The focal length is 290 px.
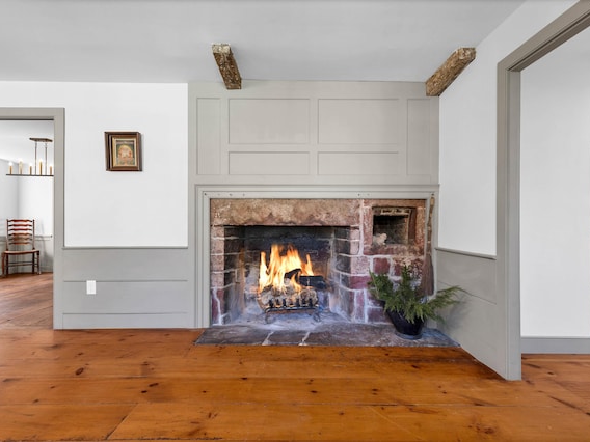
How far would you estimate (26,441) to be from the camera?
1.32 meters

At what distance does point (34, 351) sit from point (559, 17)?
4016 mm

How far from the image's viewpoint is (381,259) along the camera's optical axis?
2732 millimetres

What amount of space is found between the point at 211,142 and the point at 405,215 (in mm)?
1985

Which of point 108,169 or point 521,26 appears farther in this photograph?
point 108,169

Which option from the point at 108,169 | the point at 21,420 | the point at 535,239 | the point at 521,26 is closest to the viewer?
the point at 21,420

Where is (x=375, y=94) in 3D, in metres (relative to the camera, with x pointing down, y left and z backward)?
(-1.17, -0.75, -2.67)

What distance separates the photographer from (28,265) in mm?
5769

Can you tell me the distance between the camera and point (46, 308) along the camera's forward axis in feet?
10.9

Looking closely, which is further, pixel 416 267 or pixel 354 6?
pixel 416 267

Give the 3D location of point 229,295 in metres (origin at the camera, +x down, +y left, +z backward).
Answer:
(0.73, 0.65, -2.85)

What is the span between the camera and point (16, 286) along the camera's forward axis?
14.7ft

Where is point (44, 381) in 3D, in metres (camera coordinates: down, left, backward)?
(1.00, 1.56, -1.82)

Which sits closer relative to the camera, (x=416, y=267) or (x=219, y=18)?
(x=219, y=18)

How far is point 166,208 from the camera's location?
8.86ft

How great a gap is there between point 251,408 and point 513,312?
171 centimetres

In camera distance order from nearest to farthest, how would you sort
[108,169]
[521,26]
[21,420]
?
1. [21,420]
2. [521,26]
3. [108,169]

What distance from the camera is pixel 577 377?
185 cm

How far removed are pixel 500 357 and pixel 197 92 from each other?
3.14m

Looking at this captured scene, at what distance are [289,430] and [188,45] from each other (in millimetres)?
2551

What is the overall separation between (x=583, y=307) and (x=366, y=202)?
1803 millimetres

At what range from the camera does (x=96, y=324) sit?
2679 millimetres

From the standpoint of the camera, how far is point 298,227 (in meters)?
3.11
